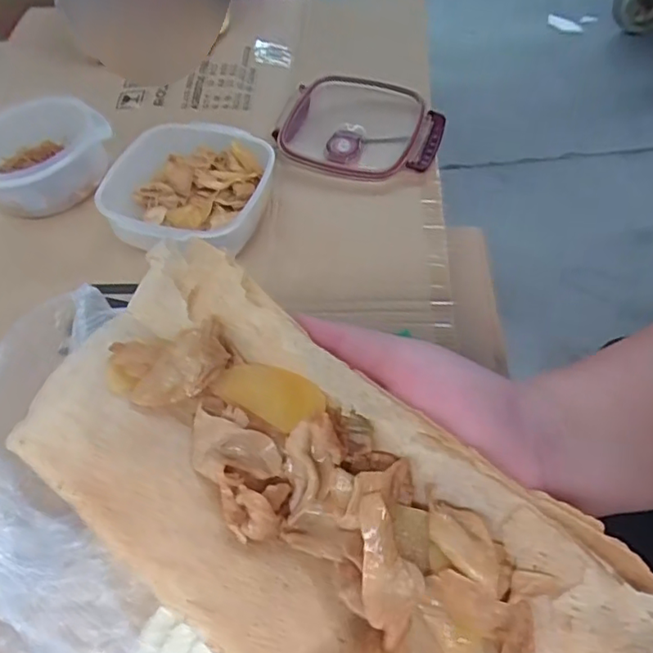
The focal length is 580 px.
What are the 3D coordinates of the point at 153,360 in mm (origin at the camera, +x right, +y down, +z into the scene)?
(-76, 15, 254)

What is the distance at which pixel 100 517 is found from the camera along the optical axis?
0.679ft

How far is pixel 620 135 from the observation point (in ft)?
3.833

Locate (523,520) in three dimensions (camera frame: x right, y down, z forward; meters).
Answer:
(0.075, 0.073, 0.218)

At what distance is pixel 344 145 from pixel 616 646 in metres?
0.552

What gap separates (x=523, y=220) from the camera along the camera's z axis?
4.140 feet

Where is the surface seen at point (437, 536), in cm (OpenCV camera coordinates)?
(4.1, 7.8, 21.5)

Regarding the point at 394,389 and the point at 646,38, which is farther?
the point at 646,38

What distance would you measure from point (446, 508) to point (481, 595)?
1.25 inches

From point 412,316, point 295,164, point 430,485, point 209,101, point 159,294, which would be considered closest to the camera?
point 430,485

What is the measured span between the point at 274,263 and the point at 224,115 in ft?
0.838

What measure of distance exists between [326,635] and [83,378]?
0.475ft

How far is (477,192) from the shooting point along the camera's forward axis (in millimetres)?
1244

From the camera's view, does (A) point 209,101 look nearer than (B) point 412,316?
No

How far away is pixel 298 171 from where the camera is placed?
0.644 m

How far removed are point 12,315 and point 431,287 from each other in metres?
0.407

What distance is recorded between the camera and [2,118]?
25.00 inches

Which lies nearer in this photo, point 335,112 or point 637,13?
point 335,112

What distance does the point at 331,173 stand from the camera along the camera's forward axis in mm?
638

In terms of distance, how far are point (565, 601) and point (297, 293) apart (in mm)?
383

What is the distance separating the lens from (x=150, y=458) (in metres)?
0.231

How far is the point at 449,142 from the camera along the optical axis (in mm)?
1120

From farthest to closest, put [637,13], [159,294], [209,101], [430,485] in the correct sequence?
1. [637,13]
2. [209,101]
3. [159,294]
4. [430,485]
